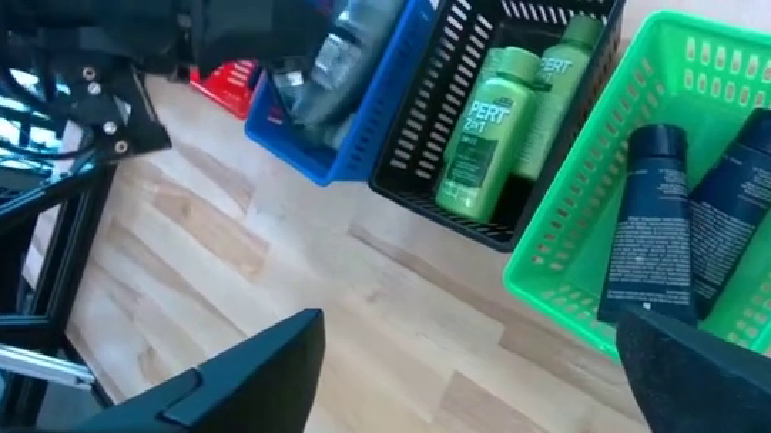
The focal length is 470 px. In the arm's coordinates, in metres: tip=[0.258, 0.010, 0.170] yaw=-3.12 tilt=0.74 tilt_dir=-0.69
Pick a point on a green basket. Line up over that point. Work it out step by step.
Green basket: at (726, 100)
Spot straight below the gripper: (640, 315)
Offset right in the image: about 0.046 m
Offset up in the image: about 0.111 m
Image right, in the arm's axes = (cos(yaw), sin(yaw)) = (cos(-3.12), sin(-3.12)) = (-1.000, -0.022)
Image up, in the arm's axes = (-sin(yaw), cos(yaw)) = (0.022, -1.000)
Move = offset right * image right + offset up * image up = 0.046 * (-1.000, -0.022) + 0.111 * (0.022, -1.000) = (-0.044, -0.112) m
Goal = tip + move = (0.258, 0.010) + (-0.044, -0.112) = (0.214, -0.102) m
Length of the move = sqrt((-0.044)^2 + (-0.112)^2) = 0.120 m
Lined up before moving (within 0.02 m)? 0.120 >= 0.02, so no
